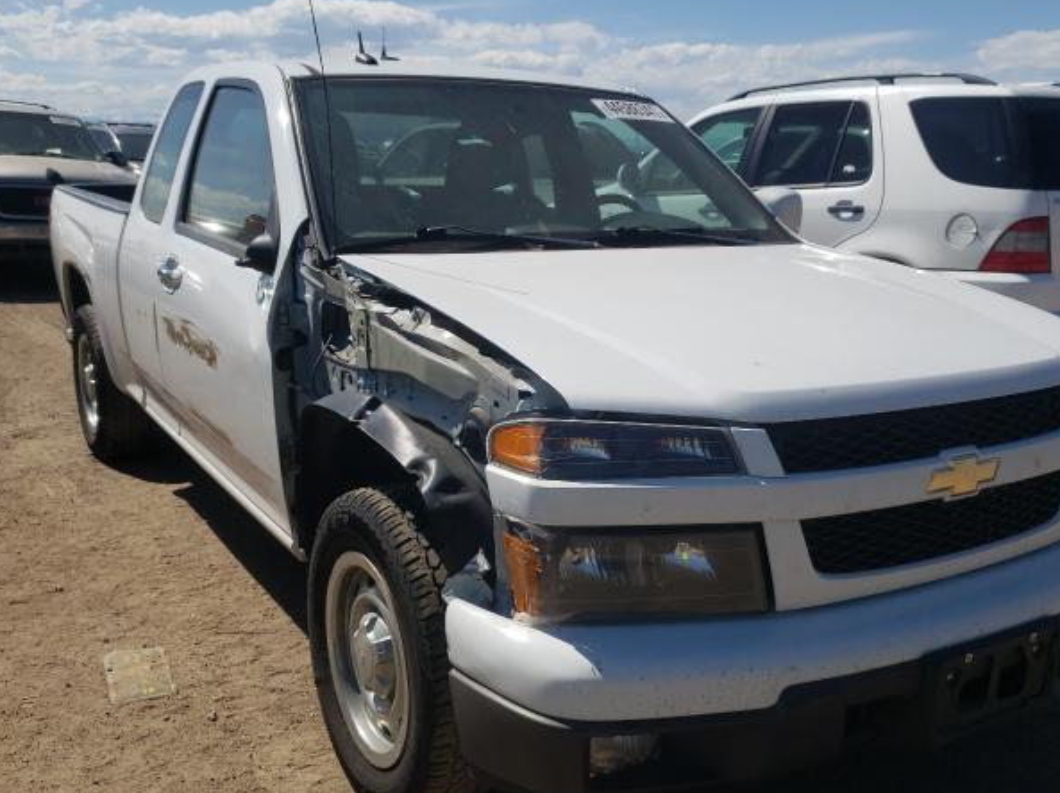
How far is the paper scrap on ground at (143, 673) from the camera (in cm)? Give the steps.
Opposite edges: (104, 680), (170, 667)
Actual span ~ 21.7 cm
Span in pixels = sqrt((170 - 104)**2 + (680 - 667)**2) = 67 px
Focal length ~ 1110 px
Depth = focal length * actual span / span in pixels = 1110 * 21.7 / 67 = 359.5 cm
